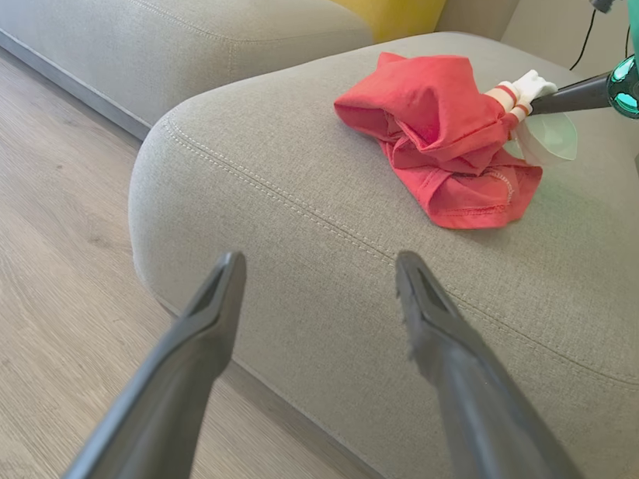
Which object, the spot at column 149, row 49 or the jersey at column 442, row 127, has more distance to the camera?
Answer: Ranking the spot at column 149, row 49 and the jersey at column 442, row 127 by depth, the farther comes out as the spot at column 149, row 49.
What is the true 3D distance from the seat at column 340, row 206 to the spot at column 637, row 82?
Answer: The real-world distance between the seat at column 340, row 206 and the spot at column 637, row 82 is approximately 0.237m.
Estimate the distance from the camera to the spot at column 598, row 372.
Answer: The depth of the spot at column 598, row 372 is 0.258m.
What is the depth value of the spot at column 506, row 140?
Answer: The z-distance from the camera to the spot at column 506, row 140 is 0.295m.
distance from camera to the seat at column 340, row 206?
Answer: The distance between the camera and the seat at column 340, row 206 comes out to 0.316m.
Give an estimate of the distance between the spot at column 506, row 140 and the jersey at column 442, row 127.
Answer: The straight-line distance between the spot at column 506, row 140 and the jersey at column 442, row 127 is 0.063m.
